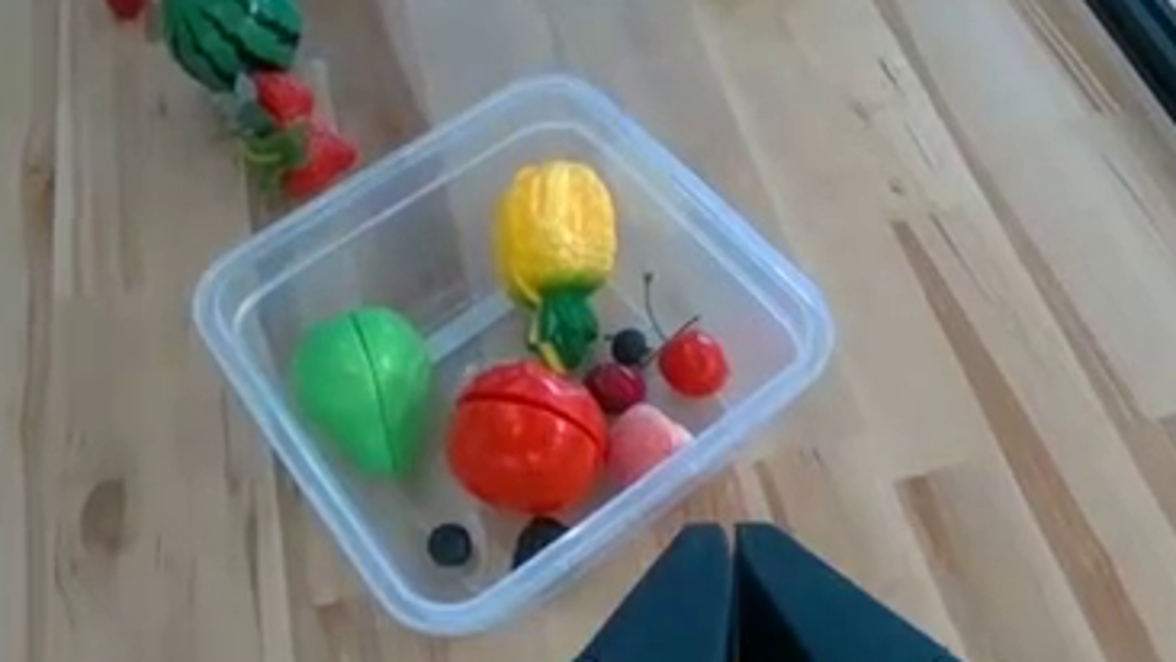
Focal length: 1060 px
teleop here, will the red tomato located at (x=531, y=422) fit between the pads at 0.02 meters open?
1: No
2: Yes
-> 1
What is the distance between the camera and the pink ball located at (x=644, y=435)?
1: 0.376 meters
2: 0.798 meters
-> 1
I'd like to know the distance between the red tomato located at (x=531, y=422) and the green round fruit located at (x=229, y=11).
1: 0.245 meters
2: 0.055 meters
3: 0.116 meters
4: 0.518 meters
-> 1
